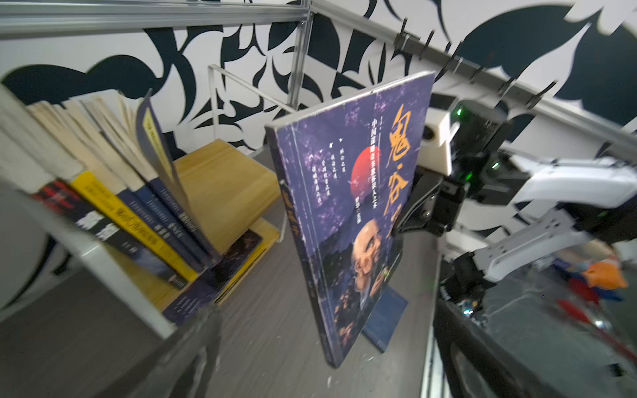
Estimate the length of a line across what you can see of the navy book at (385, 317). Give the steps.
Actual span: about 13.6 cm
Endpoints: (372, 343), (398, 294)
Span in pixels = sqrt((398 - 372)^2 + (343 - 294)^2) = 55 px
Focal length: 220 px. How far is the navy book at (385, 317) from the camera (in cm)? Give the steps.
Depth = focal length * actual span / span in pixels = 220 * 13.6 / 55 = 54.4 cm
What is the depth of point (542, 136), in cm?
61.1
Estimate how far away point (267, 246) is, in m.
0.550
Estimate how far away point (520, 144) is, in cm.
64.2
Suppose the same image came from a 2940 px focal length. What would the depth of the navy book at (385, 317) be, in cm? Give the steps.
Depth = focal length * actual span / span in pixels = 2940 * 13.6 / 55 = 727.0 cm
